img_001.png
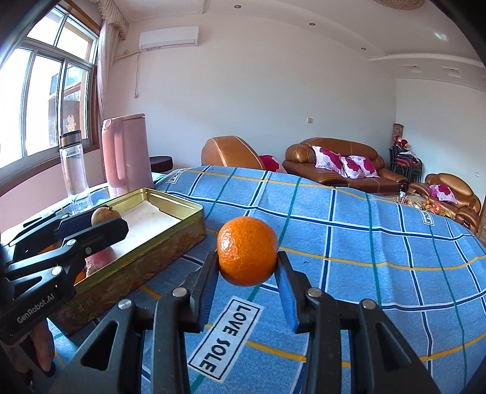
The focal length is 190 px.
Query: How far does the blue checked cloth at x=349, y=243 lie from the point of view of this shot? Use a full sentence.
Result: The camera is 0.9 feet from the blue checked cloth at x=349, y=243.
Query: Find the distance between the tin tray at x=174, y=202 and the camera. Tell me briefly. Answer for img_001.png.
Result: Close to 1.1 feet.
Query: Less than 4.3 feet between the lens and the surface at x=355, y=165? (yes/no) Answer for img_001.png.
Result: No.
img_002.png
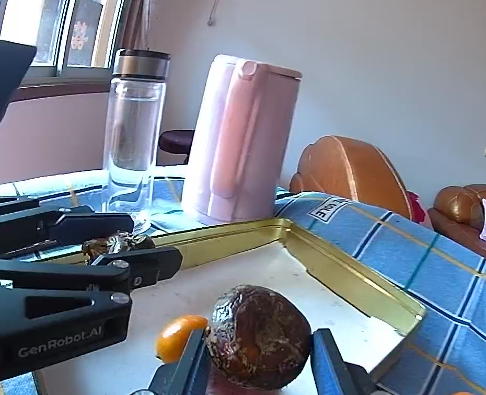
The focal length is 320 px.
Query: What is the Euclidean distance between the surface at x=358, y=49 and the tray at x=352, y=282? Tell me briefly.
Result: roughly 7.8 feet
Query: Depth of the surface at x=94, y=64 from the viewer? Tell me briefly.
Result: It's 6.2 feet away.
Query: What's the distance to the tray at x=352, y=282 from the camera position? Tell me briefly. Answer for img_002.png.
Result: It's 1.0 feet away.
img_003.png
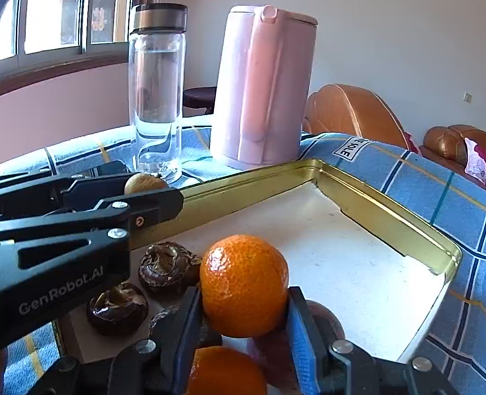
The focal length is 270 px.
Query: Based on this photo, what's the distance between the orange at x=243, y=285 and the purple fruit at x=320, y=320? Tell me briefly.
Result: approx 0.1 feet
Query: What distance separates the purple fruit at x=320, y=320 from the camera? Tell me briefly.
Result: Close to 0.3 feet.
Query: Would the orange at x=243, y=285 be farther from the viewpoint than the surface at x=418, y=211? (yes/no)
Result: No.
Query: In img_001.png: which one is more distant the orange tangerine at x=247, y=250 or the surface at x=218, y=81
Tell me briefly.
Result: the surface at x=218, y=81
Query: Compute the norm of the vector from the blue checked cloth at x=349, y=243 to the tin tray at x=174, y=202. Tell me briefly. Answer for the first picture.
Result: It comes to 1.0 feet.
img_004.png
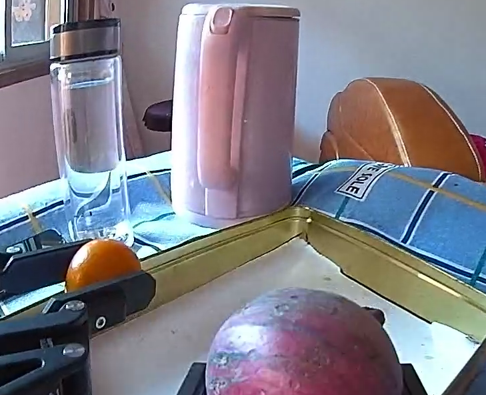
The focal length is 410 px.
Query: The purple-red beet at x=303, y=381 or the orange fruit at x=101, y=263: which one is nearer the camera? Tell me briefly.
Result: The purple-red beet is nearer the lens.
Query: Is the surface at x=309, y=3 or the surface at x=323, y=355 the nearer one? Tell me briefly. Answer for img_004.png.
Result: That would be the surface at x=323, y=355.
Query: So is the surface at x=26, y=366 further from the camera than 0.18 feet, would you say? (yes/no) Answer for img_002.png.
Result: Yes.
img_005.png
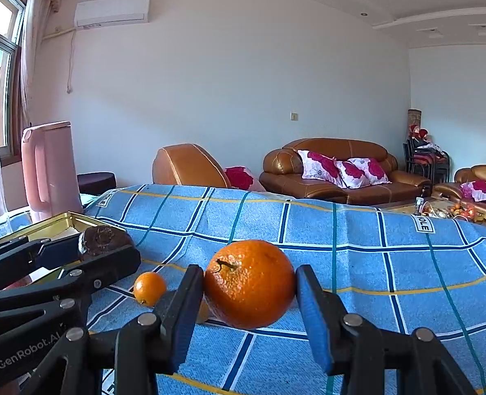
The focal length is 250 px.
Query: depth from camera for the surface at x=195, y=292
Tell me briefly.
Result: About 0.3 feet from the camera.
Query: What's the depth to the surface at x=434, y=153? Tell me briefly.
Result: Close to 9.5 feet.
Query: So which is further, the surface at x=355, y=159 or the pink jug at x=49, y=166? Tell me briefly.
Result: The surface at x=355, y=159, it's more distant.
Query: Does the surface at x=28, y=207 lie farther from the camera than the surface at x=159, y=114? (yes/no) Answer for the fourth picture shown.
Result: No.
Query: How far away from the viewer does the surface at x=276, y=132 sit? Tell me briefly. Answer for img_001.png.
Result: I'd estimate 8.3 feet.
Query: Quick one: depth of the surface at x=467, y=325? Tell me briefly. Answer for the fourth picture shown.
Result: It's roughly 0.8 feet from the lens.
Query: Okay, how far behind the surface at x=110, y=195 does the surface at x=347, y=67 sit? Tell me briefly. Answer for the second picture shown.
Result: Close to 6.2 feet.
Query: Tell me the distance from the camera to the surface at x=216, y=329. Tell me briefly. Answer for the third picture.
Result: I'd say 0.3 feet.
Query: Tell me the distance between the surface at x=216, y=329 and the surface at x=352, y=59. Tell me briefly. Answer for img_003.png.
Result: My estimate is 8.2 feet.
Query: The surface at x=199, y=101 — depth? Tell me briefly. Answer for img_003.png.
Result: Close to 6.1 feet.
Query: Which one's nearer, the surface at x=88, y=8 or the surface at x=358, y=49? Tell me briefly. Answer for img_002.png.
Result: Going with the surface at x=88, y=8.
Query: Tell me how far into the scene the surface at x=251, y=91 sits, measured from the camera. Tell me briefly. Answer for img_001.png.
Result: 7.2 feet, roughly.
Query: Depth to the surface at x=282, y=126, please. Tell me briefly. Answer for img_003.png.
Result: Somewhere near 1.2 feet.
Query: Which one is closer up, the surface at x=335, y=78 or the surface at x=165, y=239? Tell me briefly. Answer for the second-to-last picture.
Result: Closer: the surface at x=165, y=239
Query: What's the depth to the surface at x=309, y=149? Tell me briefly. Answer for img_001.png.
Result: The camera is 7.8 feet from the surface at x=309, y=149.
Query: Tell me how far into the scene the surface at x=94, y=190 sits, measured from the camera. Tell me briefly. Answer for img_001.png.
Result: I'd estimate 1.4 feet.
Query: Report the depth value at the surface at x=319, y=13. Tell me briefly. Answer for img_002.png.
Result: The camera is 7.0 feet from the surface at x=319, y=13.
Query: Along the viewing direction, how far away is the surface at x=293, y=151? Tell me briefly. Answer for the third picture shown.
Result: I'd say 1.3 feet.
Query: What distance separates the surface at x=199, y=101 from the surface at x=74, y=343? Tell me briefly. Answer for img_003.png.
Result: Looks like 6.3 feet.
